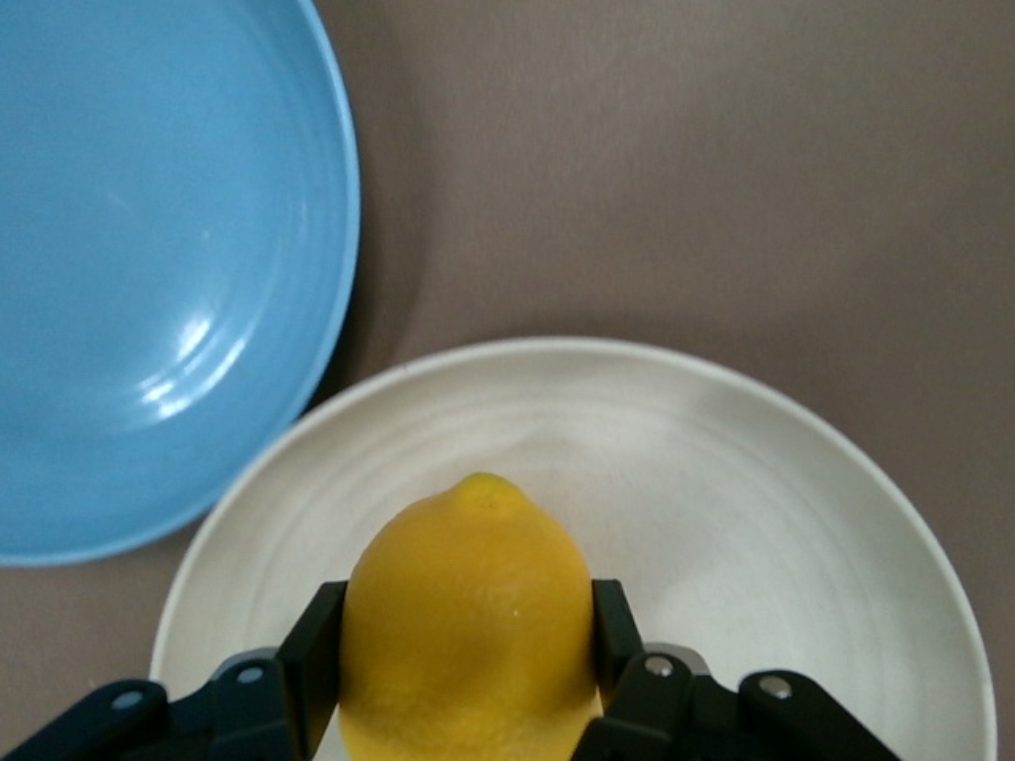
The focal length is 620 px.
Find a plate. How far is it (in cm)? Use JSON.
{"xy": [763, 547], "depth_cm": 16.8}
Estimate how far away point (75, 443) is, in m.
0.191
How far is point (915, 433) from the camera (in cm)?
17.9
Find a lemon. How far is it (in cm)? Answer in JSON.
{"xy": [467, 649], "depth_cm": 12.4}
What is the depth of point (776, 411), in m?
0.148
